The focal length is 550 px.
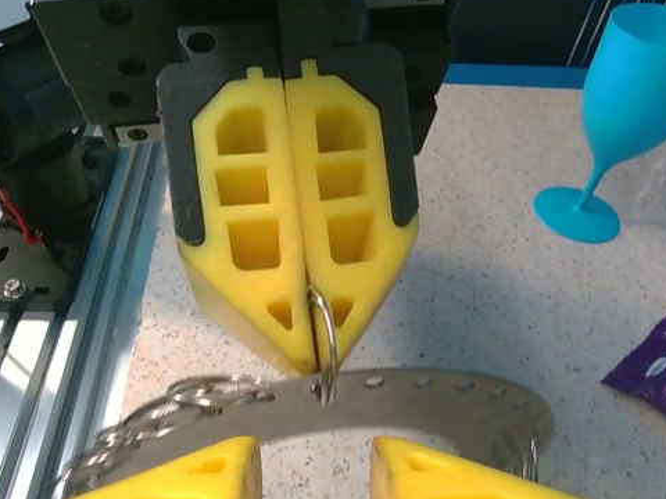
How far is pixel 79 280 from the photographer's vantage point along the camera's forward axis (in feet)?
1.264

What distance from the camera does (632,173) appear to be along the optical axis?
1.800ft

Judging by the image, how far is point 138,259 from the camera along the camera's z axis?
0.409m

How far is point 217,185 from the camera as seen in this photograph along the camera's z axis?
111 mm

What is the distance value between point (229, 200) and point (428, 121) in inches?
3.24

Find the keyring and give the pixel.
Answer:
[330,352]

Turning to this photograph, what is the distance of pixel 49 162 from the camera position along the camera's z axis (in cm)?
36.3

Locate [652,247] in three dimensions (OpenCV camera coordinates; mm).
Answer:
(271, -1, 470)

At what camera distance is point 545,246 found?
1.501ft

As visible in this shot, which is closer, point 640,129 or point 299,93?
point 299,93

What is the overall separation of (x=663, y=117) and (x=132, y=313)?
0.391 m

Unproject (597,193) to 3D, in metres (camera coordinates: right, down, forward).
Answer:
(0.247, -0.052, 0.518)

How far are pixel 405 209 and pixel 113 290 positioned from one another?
12.83 inches

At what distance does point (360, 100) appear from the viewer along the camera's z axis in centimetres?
11.6

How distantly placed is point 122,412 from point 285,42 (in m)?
0.268

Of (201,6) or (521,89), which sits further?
(521,89)

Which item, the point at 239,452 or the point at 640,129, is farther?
the point at 640,129

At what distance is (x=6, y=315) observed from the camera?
0.355m
